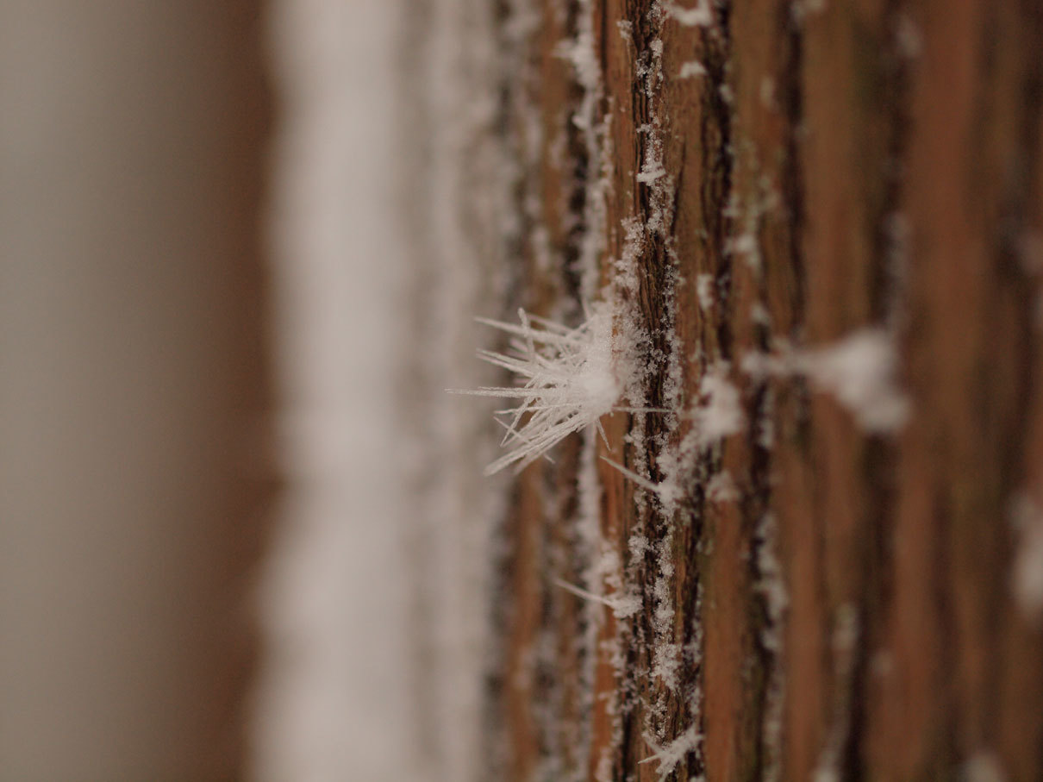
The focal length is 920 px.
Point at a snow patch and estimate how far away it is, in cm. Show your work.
Pixel: (848, 377)
Edges: (746, 355), (907, 397)
Size in the image = sqrt((907 - 746)**2 + (397 - 355)**2) = 166 px
True size ~ 1.4 cm
Depth = focal length * true size / size in the image = 920 * 1.4 / 166 = 7.8 cm
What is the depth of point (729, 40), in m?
0.091
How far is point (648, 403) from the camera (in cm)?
10.4
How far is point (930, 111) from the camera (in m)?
0.074
